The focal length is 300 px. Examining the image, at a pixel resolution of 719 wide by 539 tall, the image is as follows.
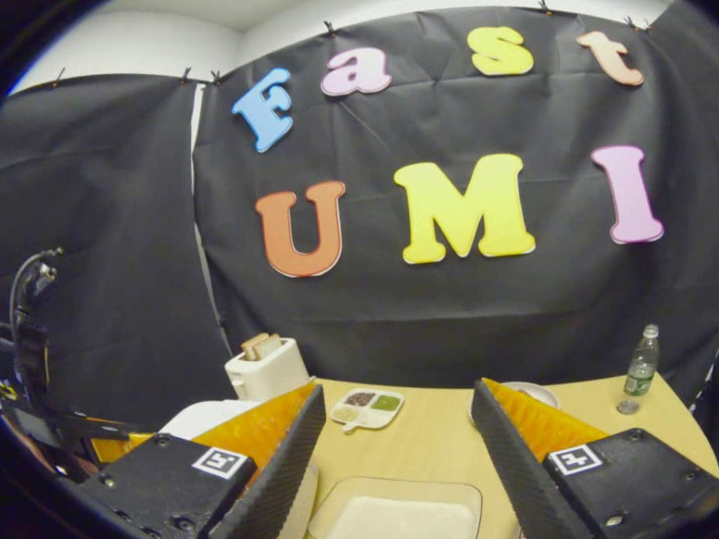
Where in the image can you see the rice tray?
(397, 520)

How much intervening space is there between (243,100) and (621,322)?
4.887 ft

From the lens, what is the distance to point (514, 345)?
0.678 metres

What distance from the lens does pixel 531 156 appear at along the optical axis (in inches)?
24.99

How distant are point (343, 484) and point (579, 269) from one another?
2.475 feet

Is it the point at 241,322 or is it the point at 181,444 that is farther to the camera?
the point at 241,322

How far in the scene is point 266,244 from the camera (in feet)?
2.983

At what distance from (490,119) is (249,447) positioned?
891mm

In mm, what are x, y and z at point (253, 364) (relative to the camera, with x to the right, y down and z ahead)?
(-259, 254, 646)

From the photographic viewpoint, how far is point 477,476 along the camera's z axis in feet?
1.149

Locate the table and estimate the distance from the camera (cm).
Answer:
[430, 451], 44.8 cm

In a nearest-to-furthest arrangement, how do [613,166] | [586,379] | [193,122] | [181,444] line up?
[181,444] < [613,166] < [586,379] < [193,122]

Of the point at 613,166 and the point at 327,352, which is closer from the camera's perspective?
the point at 613,166

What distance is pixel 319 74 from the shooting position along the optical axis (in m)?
0.819

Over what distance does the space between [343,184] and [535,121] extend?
59.0cm

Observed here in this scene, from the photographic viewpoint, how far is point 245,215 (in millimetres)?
935

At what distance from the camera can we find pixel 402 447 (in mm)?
475

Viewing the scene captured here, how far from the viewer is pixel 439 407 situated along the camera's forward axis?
0.594 metres

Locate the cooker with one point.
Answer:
(202, 416)

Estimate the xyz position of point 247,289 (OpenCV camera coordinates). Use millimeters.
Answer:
(-373, 74, 939)
